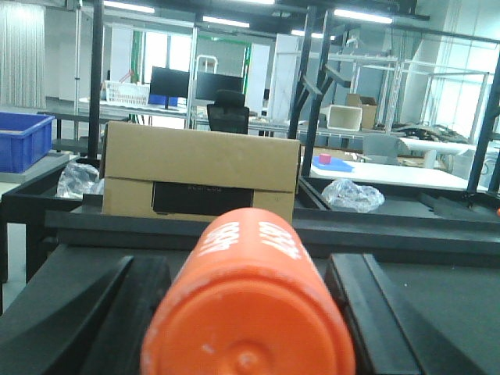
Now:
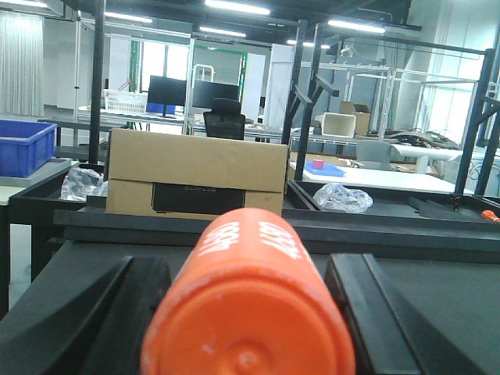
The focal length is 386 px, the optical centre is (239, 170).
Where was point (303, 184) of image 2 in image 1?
[311, 180]
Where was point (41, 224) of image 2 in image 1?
[36, 223]
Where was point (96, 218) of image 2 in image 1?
[91, 220]
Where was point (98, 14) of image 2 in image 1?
[97, 2]
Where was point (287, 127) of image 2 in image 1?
[295, 121]
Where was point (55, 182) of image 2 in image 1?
[52, 178]
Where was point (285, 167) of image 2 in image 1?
[297, 164]
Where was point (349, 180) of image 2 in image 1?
[357, 176]
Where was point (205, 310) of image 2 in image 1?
moved
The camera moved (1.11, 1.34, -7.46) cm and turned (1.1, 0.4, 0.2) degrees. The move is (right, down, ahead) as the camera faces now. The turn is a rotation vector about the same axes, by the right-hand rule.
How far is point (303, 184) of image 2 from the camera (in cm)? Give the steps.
In image 1: (311, 180)
Lens distortion: small
Without the rotation = (311, 180) rotated by (-1.1, -0.4, -0.2) degrees = (308, 187)
Disparity in x = 308 - 303 = 5 px, too small to triangulate
Estimated depth: about 192.0 cm
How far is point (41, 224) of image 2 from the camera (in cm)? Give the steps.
In image 1: (36, 223)
Lens distortion: small
Without the rotation = (36, 223) rotated by (-1.1, -0.4, -0.2) degrees = (32, 232)
Disparity in x = 32 - 41 = -9 px, too small to triangulate
Estimated depth: about 125.5 cm
